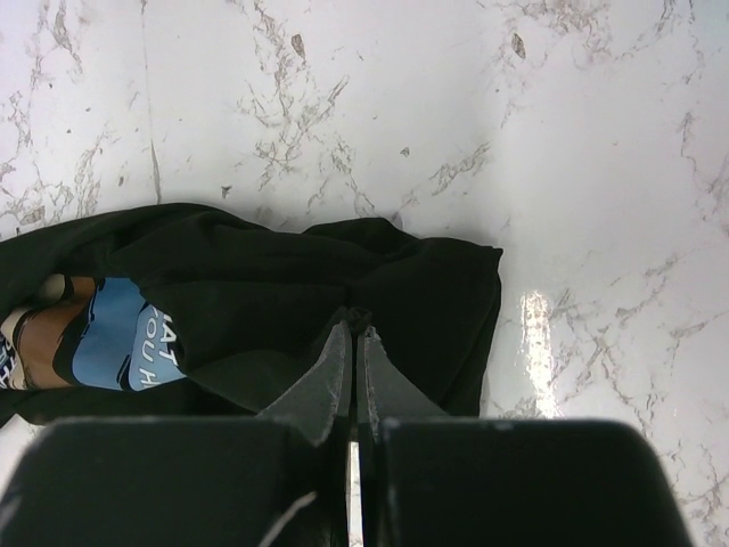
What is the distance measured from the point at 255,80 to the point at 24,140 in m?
0.197

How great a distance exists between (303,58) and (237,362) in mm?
184

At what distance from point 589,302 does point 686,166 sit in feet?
0.265

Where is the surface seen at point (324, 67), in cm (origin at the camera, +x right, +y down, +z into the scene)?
(-2.3, -12.4, 26.7)

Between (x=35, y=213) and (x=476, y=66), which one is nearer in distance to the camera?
(x=476, y=66)

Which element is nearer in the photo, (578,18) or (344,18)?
(578,18)

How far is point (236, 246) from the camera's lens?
0.246m

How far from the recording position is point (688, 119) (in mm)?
217

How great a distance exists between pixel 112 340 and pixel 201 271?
0.082 metres

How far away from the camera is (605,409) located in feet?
0.766

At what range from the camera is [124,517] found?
3.0cm

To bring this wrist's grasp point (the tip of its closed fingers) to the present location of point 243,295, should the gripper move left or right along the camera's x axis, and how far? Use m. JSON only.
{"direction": "left", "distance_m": 0.058}

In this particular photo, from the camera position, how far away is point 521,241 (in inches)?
9.49

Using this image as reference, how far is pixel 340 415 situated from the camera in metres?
0.078

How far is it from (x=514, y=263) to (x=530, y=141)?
6.6cm

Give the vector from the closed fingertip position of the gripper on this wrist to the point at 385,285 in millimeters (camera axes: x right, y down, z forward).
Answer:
(14, -15, 80)

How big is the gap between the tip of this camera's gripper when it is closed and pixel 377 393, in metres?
0.061

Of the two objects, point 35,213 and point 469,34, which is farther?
point 35,213

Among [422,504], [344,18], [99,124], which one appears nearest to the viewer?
[422,504]

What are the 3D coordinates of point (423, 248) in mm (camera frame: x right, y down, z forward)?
(33, -14, 240)

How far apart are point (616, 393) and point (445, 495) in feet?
0.797

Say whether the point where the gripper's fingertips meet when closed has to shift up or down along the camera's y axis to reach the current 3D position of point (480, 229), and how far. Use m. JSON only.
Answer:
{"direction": "up", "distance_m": 0.046}

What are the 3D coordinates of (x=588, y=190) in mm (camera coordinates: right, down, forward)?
(118, -44, 231)

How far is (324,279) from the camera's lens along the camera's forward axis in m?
0.241

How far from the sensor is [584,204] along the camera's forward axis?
0.232 metres

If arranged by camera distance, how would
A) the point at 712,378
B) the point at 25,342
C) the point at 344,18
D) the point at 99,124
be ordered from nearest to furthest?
the point at 712,378 < the point at 344,18 < the point at 25,342 < the point at 99,124

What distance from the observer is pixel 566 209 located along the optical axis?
0.768ft
